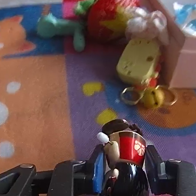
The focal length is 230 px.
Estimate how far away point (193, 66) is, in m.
0.243
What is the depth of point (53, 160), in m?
0.174
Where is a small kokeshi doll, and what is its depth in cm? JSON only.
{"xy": [126, 169], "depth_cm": 11.2}
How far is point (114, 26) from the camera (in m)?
0.280
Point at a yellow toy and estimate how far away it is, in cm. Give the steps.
Pixel: (138, 60)
Edge pixels: (120, 56), (156, 66)
Size in pixels = sqrt((156 - 120)^2 + (66 - 56)^2) = 37 px
True size ≈ 4.2 cm
Distance from the camera = focal length * true size / size in pixels = 230 * 4.2 / 37 = 26.1 cm
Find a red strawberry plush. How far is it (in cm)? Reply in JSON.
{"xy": [114, 15], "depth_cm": 27.3}
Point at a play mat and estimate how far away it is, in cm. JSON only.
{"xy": [0, 64], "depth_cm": 25.3}
